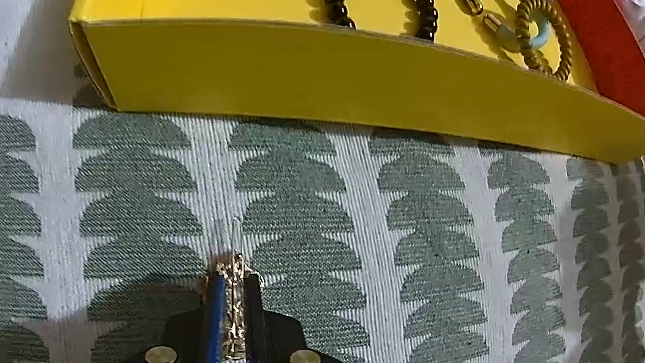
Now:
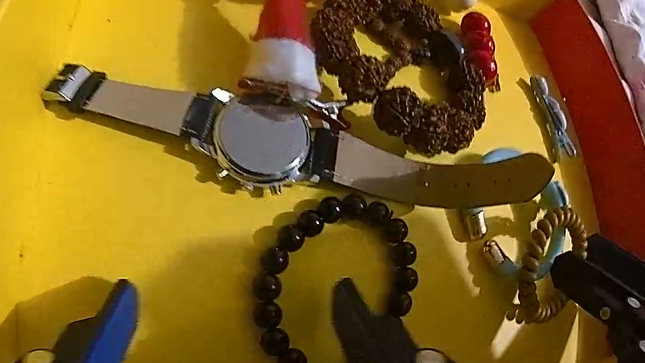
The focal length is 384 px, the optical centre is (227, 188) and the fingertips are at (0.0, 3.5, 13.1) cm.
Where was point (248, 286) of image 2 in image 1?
[320, 1]
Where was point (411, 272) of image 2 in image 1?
[432, 10]
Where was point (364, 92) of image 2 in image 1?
out of view
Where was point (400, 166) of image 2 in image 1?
out of view
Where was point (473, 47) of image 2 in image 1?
out of view
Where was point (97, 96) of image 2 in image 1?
out of view
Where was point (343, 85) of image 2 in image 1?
out of view
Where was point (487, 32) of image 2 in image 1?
out of view
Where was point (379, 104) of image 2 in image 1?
out of view
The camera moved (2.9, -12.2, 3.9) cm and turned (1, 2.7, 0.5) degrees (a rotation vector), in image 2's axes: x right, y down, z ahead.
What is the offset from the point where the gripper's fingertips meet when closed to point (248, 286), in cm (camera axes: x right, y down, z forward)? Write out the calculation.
Same point in image 1: (320, 1)
Lens distortion: too large to triangulate
Depth ≈ 13.0 cm
Right of the camera = (x - centre x) × depth / focal length = (248 - 227) × 13.0 / 384 = 0.7 cm
Down from the camera = (y - centre y) × depth / focal length = (286 - 188) × 13.0 / 384 = 3.3 cm
From the fingertips = (right, down, depth) - fingertips = (0.7, 3.3, 13.0) - (0.0, 3.5, 13.1) = (0.7, -0.2, -0.1) cm
Is that point where the fingertips would close? yes
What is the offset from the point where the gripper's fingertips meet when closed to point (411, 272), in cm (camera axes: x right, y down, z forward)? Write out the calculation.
Same point in image 1: (432, 10)
Lens distortion: too large to triangulate
Depth ≈ 13.0 cm
Right of the camera ≈ 6.9 cm
Down from the camera ≈ 3.1 cm
From the fingertips = (right, down, depth) - fingertips = (6.9, 3.1, 13.0) - (0.0, 3.5, 13.1) = (6.9, -0.4, -0.1) cm
Is that point where the fingertips would close? no
